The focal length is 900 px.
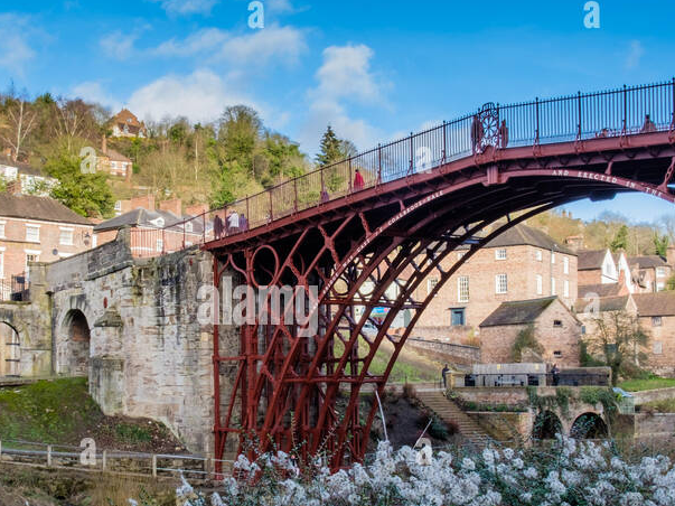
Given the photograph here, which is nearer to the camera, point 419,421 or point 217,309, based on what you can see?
point 217,309

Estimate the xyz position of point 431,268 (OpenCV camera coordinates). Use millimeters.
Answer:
(1936, 345, 19092)

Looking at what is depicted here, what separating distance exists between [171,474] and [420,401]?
1555 cm

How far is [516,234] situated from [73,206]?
1047 inches

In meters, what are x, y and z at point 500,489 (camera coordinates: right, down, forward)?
(1.12, 1.63, 6.16)

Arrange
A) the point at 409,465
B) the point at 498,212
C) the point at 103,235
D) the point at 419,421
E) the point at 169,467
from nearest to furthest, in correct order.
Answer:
1. the point at 409,465
2. the point at 498,212
3. the point at 169,467
4. the point at 419,421
5. the point at 103,235

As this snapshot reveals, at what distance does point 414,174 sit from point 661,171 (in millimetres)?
4414

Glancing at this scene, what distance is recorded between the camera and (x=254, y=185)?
6721cm

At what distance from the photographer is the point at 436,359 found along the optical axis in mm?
48758

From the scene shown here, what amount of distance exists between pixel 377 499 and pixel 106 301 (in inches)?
951

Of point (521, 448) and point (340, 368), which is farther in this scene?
point (340, 368)

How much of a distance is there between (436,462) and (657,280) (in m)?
72.7

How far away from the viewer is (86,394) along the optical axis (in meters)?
28.5

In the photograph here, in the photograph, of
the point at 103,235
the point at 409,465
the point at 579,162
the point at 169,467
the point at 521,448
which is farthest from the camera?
the point at 103,235

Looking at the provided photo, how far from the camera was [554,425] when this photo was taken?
35277 millimetres

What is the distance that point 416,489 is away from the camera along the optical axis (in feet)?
17.7

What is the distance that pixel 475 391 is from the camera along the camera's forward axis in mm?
36482

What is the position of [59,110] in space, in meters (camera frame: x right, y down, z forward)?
(-24.47, -12.50, 79.17)

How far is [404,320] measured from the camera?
52.0m

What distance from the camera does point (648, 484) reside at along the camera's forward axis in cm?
617

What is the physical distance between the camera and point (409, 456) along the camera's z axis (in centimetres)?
646

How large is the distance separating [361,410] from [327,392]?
39.5 feet

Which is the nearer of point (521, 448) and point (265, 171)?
point (521, 448)
